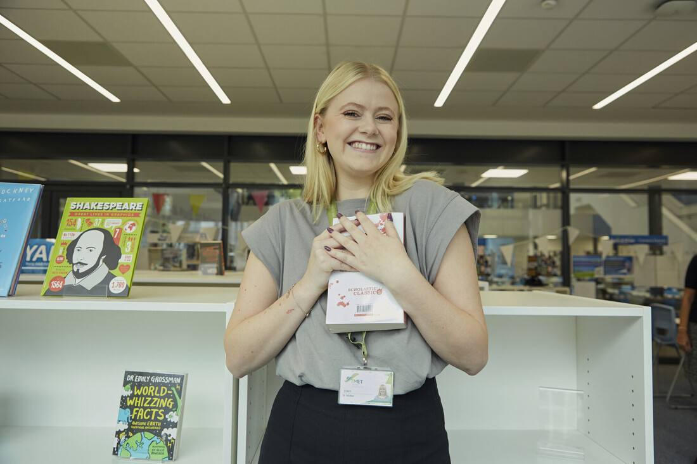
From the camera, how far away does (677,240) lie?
623 cm

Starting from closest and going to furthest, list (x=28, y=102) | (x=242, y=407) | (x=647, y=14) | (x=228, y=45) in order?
(x=242, y=407)
(x=647, y=14)
(x=228, y=45)
(x=28, y=102)

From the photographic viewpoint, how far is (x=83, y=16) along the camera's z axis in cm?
381

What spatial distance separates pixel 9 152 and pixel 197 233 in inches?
109

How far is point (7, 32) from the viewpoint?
4.09 meters

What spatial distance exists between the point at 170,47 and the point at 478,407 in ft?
13.6

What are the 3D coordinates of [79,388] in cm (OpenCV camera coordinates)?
(-92, 54, 160)

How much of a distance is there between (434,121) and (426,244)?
5.70 m

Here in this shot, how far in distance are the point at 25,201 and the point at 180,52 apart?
3608mm

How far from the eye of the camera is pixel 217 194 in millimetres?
6410

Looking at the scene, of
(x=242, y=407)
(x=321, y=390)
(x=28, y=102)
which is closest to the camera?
(x=321, y=390)

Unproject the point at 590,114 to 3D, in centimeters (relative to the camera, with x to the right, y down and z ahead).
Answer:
(309, -150, 595)

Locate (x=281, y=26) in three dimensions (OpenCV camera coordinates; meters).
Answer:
(-0.57, -1.74, 3.96)

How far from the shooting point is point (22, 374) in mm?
1624

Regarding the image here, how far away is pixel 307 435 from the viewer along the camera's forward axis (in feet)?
2.94

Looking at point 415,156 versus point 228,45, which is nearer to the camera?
point 228,45

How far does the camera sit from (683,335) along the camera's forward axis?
3.57 m

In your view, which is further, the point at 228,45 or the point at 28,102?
the point at 28,102

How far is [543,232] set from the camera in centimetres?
638

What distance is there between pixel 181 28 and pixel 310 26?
110cm

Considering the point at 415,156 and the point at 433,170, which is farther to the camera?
the point at 415,156

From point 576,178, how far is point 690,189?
5.08 ft

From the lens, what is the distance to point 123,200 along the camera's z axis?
134 cm
